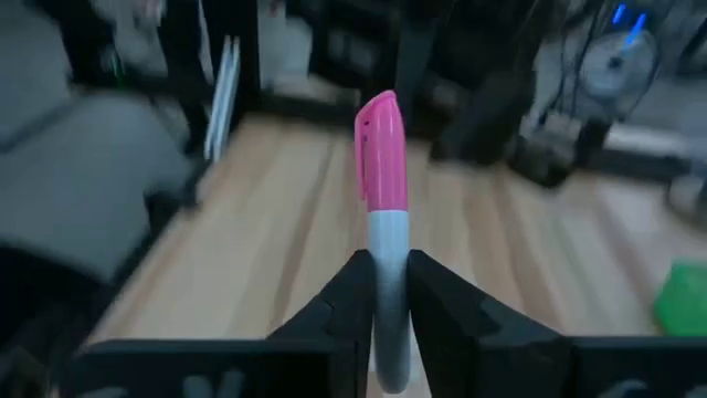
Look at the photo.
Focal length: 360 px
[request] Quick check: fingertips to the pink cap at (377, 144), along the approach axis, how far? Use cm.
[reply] That'd be 1.0 cm.
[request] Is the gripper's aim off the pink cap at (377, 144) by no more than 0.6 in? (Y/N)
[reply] N.
